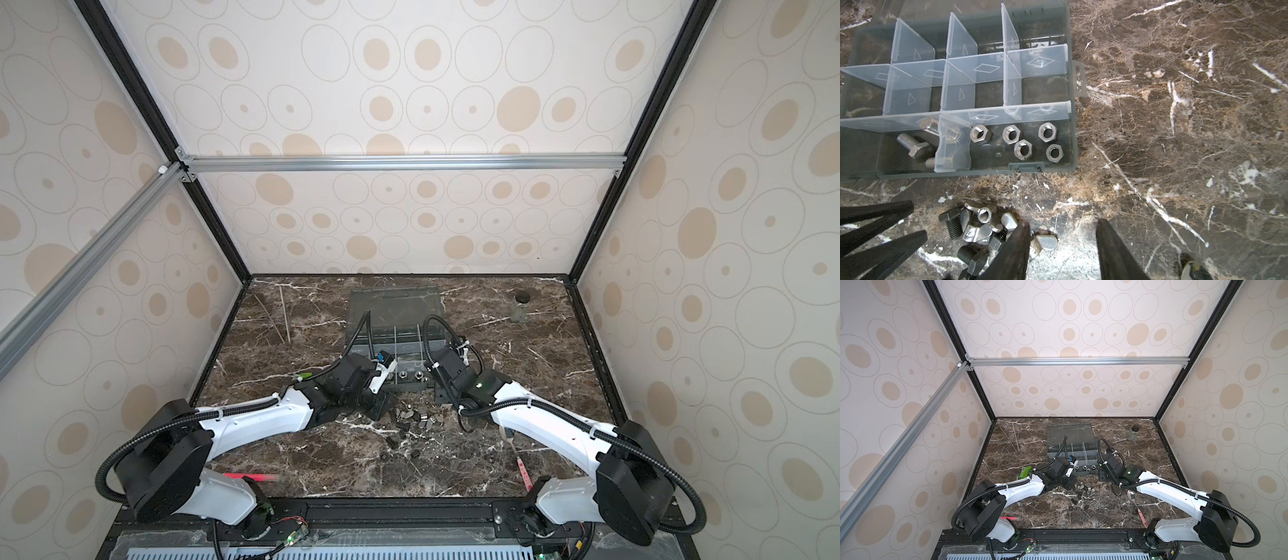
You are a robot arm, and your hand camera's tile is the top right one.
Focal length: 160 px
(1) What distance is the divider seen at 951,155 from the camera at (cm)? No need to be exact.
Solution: roughly 19 cm
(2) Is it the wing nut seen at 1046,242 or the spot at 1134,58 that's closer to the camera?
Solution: the wing nut seen at 1046,242
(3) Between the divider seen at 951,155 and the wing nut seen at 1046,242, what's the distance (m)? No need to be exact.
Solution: roughly 0.15 m
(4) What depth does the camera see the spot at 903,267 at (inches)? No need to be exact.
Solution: roughly 8 in
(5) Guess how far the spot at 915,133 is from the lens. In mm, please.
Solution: roughly 235 mm
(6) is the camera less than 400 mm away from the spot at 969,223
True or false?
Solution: true
